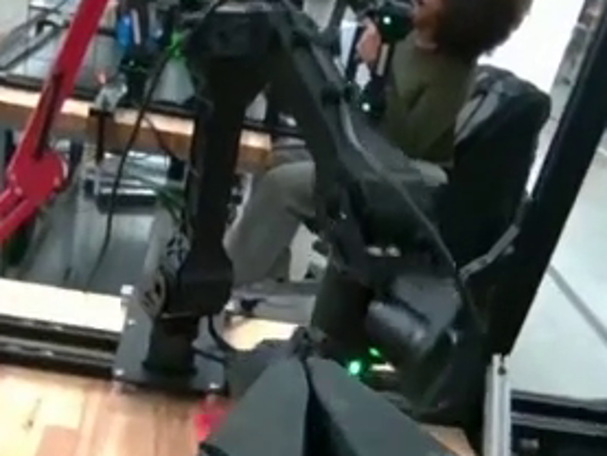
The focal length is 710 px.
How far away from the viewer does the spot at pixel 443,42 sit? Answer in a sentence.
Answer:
The spot at pixel 443,42 sits about 1938 mm away.
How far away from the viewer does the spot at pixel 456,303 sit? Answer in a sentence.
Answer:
The spot at pixel 456,303 sits about 528 mm away.
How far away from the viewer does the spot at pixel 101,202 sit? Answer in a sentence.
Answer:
The spot at pixel 101,202 sits about 2803 mm away.
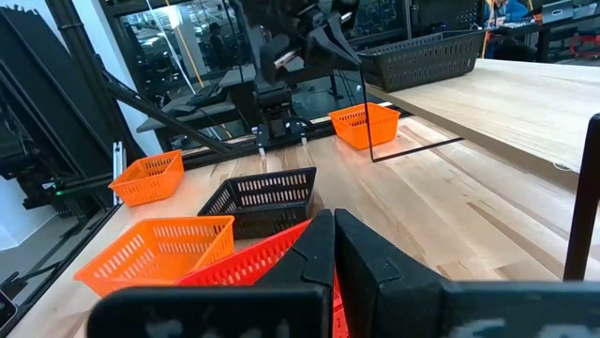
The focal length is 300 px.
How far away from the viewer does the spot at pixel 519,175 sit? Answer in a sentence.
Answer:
The spot at pixel 519,175 sits about 443 mm away.
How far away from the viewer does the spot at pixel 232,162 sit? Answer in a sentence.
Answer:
The spot at pixel 232,162 sits about 765 mm away.
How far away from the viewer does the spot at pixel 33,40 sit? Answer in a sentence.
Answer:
The spot at pixel 33,40 sits about 1925 mm away.
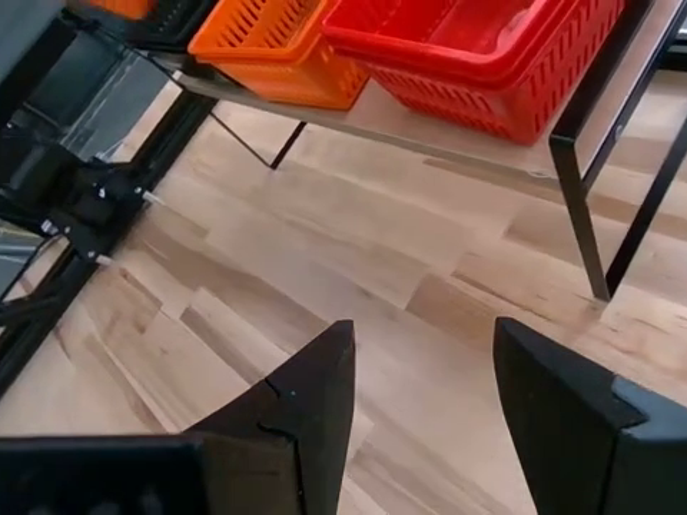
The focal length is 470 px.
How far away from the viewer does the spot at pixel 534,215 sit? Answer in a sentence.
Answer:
The spot at pixel 534,215 sits about 373 mm away.
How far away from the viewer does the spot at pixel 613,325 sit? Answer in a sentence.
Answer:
The spot at pixel 613,325 sits about 305 mm away.
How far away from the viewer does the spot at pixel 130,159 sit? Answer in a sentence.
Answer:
The spot at pixel 130,159 sits about 784 mm away.
